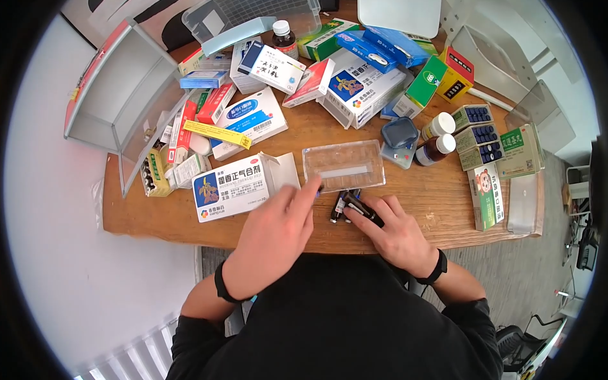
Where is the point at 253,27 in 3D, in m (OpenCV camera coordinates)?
(-0.095, -0.301, 0.264)

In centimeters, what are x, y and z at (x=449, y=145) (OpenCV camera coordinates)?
(22.5, -6.7, 23.9)

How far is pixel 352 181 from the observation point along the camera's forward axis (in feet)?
1.114

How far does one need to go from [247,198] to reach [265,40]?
334 mm

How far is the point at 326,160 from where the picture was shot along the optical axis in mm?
353

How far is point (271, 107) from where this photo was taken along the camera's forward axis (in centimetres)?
34.8

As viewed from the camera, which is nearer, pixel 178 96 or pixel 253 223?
pixel 253 223

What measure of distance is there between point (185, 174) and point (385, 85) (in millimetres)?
413

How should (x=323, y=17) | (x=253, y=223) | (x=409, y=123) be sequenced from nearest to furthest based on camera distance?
(x=253, y=223) → (x=409, y=123) → (x=323, y=17)

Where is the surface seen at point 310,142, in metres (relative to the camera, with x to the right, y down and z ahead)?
(0.012, -0.088, 0.360)

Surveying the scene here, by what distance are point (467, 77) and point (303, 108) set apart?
363 millimetres

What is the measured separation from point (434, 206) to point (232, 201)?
38.3 centimetres

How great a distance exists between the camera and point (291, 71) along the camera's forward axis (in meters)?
0.319

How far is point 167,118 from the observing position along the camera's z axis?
0.325m

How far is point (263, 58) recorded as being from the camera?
0.288 meters

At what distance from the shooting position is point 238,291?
0.754 ft

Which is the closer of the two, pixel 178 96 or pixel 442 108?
pixel 442 108

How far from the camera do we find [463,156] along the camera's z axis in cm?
32.0

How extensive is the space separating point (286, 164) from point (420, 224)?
0.942 ft

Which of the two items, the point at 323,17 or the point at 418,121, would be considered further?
the point at 323,17

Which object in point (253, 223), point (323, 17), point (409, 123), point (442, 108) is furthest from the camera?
point (323, 17)

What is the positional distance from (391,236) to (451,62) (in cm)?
36.8

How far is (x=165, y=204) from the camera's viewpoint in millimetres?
389
